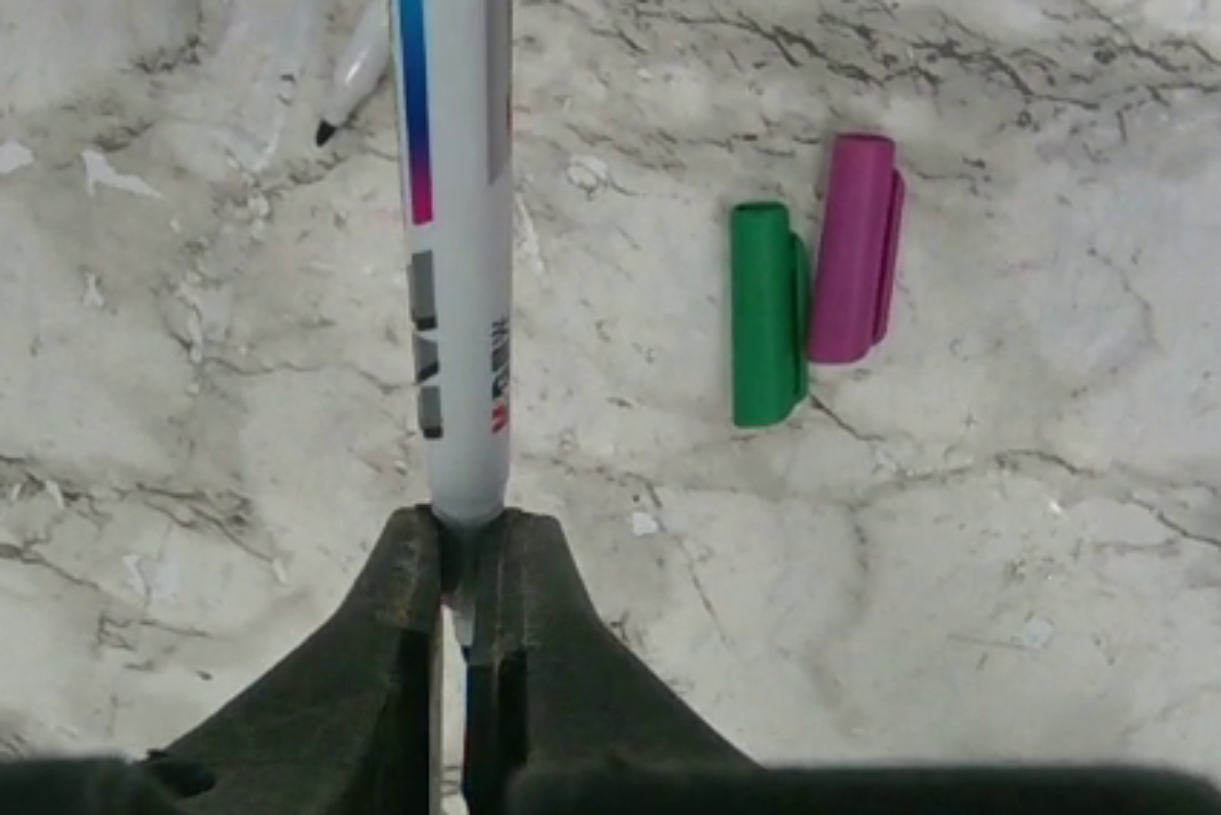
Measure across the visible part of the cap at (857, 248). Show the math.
True size ≈ 4.1 cm
Endpoints: (844, 362), (871, 136)
Size in the image = sqrt((871 - 844)^2 + (362 - 136)^2) = 228 px
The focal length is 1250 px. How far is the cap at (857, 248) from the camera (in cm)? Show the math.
Distance from the camera = focal length * true size / size in the image = 1250 * 4.1 / 228 = 22.5 cm
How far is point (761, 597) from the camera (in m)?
0.262
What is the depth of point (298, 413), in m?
0.266
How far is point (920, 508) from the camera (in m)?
0.249
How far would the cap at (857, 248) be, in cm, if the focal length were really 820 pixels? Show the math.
Distance from the camera = focal length * true size / size in the image = 820 * 4.1 / 228 = 14.7 cm
